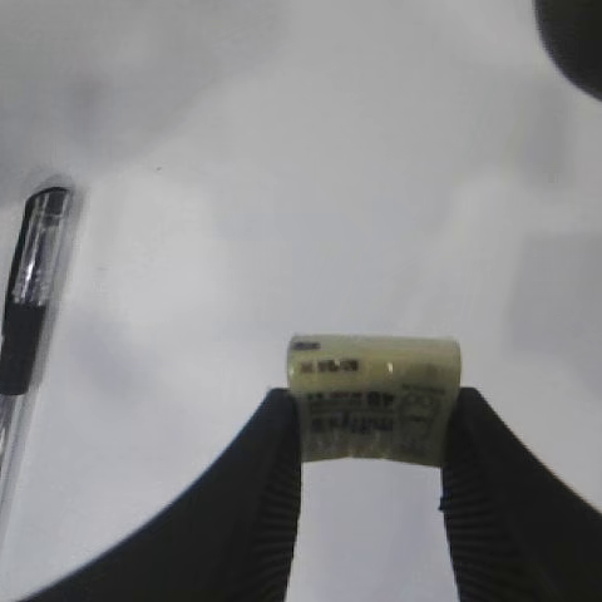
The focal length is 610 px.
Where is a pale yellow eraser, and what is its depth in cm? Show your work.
Position in the image: (373, 399)
Edge pixels: (371, 458), (375, 337)
Span in pixels = √((375 - 371)² + (458 - 337)²) = 121 px
Real span ≈ 2.3 cm
Distance = focal length · real span / span in pixels = 610 · 2.3 / 121 = 11.6 cm
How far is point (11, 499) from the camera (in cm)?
21.2
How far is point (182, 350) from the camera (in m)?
0.208
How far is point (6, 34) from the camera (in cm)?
19.9
